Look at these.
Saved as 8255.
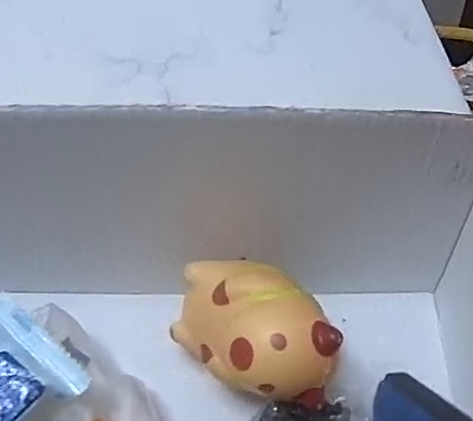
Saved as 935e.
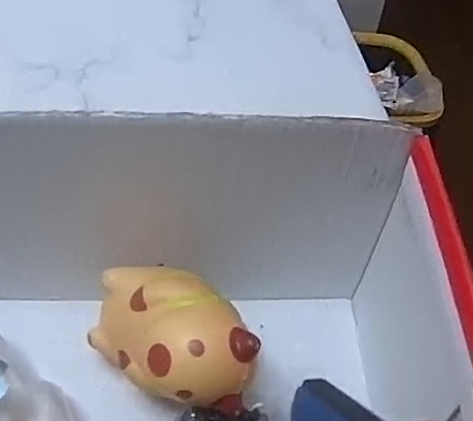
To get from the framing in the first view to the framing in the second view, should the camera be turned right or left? right
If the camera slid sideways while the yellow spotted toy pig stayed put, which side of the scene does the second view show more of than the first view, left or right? right
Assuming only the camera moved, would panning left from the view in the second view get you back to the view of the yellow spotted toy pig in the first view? yes
